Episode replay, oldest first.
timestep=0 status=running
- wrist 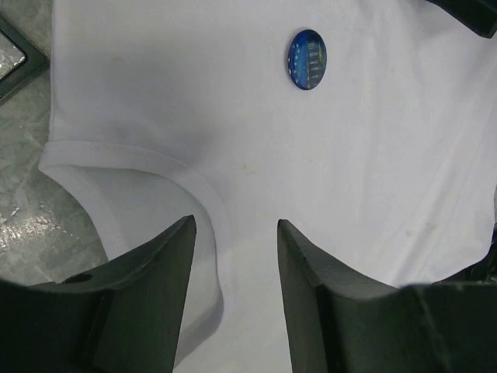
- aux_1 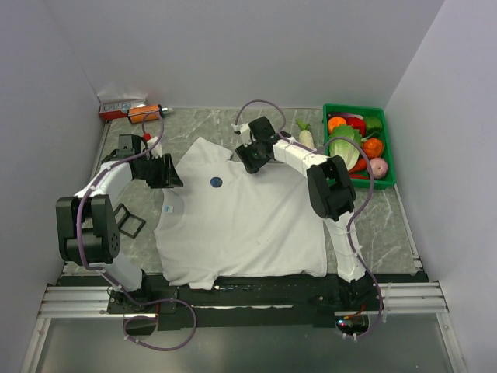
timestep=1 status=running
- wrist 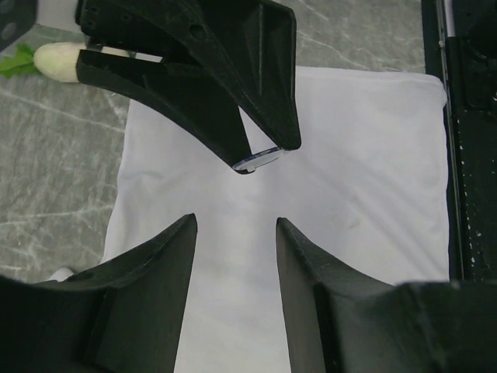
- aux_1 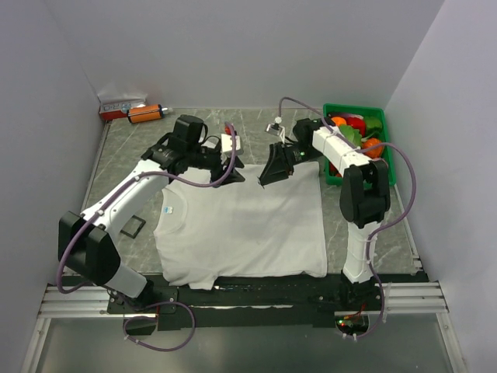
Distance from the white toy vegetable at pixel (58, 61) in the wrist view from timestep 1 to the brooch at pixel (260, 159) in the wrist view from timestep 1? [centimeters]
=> About 38.4 cm, straight-line.
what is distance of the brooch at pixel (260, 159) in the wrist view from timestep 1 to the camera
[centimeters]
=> Around 18.4 cm.
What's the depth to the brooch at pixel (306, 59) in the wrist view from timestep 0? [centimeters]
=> 23.0 cm, roughly.
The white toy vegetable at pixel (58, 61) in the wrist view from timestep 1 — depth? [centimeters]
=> It's 41.2 cm away.
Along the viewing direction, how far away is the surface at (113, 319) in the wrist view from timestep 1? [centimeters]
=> Somewhere near 6.1 cm.
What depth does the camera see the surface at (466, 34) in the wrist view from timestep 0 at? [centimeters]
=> Roughly 33.2 cm from the viewpoint.
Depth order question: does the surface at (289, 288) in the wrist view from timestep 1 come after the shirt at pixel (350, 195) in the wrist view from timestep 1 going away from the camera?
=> no
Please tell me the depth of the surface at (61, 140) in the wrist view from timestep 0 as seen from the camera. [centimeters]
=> I'd say 16.9 cm.
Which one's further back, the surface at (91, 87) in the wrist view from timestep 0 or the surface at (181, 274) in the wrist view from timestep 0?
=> The surface at (91, 87) in the wrist view from timestep 0, it's more distant.
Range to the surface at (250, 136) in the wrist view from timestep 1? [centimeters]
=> It's 41.0 cm away.
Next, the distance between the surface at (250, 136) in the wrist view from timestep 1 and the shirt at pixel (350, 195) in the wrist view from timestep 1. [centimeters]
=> Approximately 15.0 cm.
